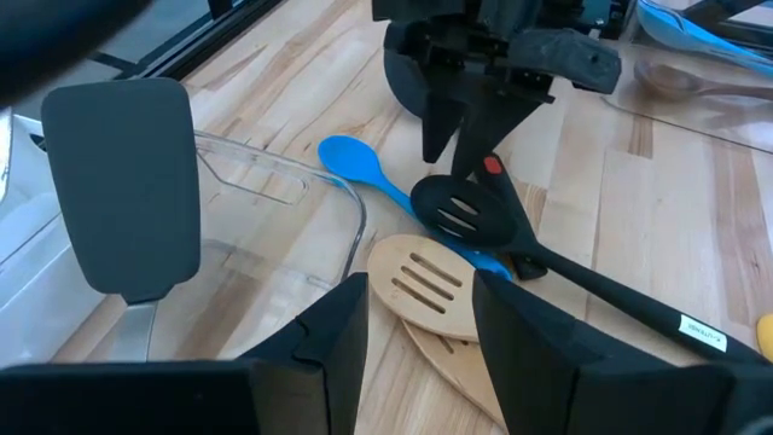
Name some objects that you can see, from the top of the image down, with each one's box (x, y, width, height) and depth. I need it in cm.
1. clear plastic tray: [603, 0, 170, 151]; 35.0 cm
2. blue spoon: [637, 0, 136, 76]; 34.0 cm
3. wooden spoon: [634, 60, 139, 42]; 42.4 cm
4. gray spatula: [42, 79, 158, 282]; 21.5 cm
5. white box: [0, 116, 104, 251]; 23.0 cm
6. clear plastic tray: [54, 133, 312, 228]; 31.3 cm
7. blue spoon: [318, 135, 194, 145]; 34.4 cm
8. black slotted spoon: [411, 175, 358, 190]; 29.3 cm
9. wooden spoon: [367, 234, 111, 108]; 27.4 cm
10. black utensil handle: [533, 246, 236, 119]; 24.8 cm
11. wooden spoon: [403, 320, 103, 110]; 24.8 cm

